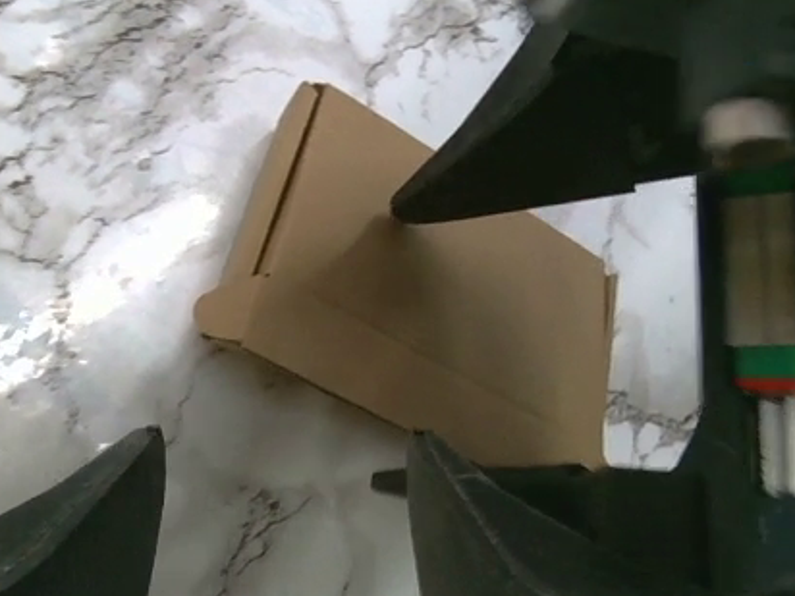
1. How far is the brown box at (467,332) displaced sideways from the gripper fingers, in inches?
About 2.0in right.
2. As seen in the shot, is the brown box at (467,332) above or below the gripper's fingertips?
In the shot, the brown box at (467,332) is above the gripper's fingertips.
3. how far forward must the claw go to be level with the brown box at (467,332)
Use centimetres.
6.7cm ahead.
